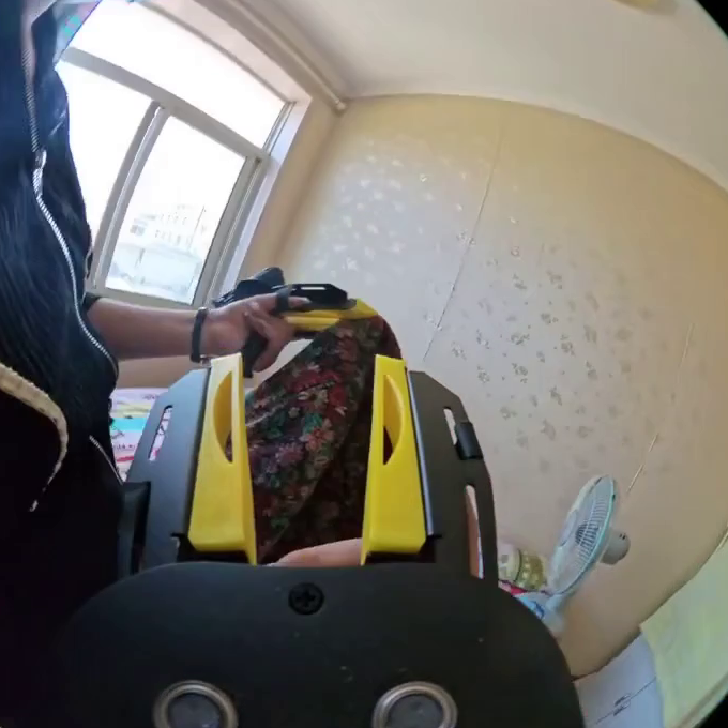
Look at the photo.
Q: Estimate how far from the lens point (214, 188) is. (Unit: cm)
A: Roughly 172.6 cm.
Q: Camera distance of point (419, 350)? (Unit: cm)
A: Point (419, 350) sits about 154.9 cm away.
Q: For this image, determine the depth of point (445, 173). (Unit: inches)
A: I'd say 59.0 in.
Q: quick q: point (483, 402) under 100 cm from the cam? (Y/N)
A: N
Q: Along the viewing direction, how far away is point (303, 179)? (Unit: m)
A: About 1.945 m from the camera.
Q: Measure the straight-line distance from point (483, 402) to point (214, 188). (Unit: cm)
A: Approximately 217.3 cm.
